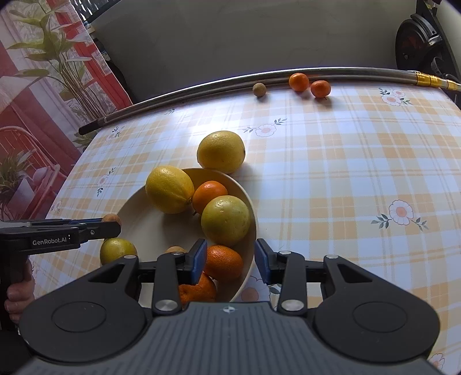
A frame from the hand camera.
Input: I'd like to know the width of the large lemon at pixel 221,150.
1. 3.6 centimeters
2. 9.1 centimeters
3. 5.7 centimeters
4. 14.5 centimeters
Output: 3.
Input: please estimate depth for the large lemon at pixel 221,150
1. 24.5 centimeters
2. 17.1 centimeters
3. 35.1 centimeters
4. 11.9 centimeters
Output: 1.
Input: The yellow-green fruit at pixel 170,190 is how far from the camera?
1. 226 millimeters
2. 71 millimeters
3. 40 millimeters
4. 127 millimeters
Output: 1.
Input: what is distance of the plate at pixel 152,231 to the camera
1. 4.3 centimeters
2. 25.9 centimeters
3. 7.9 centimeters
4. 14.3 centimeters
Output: 2.
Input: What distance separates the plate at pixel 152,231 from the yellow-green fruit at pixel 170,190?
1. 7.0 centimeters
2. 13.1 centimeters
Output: 1.
